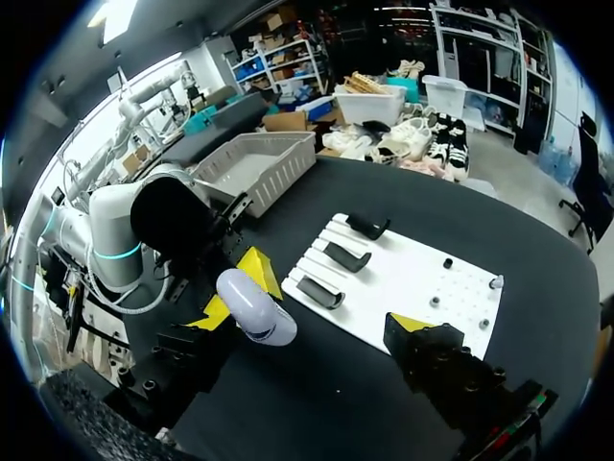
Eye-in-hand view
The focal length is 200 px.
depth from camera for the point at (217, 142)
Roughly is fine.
106 cm

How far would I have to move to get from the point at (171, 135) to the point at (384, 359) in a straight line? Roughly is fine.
346 cm

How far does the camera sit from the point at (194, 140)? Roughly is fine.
130 cm

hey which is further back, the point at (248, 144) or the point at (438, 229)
The point at (248, 144)

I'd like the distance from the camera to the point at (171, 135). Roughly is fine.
222 cm

